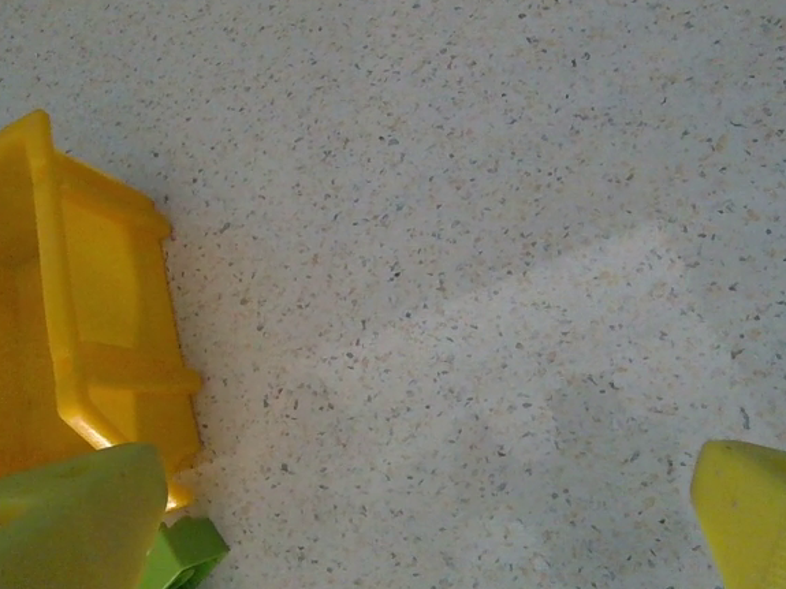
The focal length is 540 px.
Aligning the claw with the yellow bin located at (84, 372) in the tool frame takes 125 mm left and 47 mm down.
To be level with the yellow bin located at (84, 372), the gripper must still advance 90 mm.
